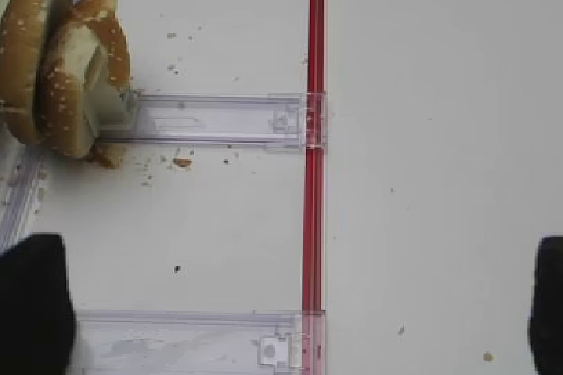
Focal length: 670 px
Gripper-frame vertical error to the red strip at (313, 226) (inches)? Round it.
down 5
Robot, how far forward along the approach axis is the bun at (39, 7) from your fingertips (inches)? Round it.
9
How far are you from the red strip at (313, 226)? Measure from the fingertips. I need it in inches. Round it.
10
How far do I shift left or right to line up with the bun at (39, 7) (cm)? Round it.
left 13
